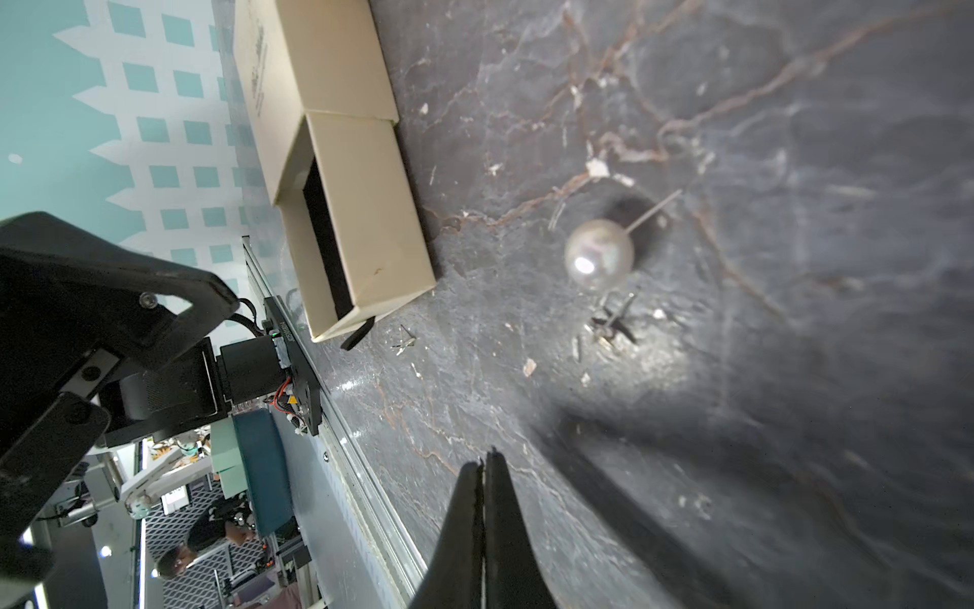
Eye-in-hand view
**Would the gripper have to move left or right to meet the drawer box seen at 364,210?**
Left

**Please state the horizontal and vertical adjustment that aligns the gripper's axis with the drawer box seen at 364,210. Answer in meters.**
0.040 m left and 0.060 m up

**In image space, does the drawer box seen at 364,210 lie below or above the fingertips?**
Above

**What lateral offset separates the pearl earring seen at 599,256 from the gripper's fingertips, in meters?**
0.023 m right

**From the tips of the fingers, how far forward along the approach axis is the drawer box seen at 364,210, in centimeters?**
Around 5.4 cm

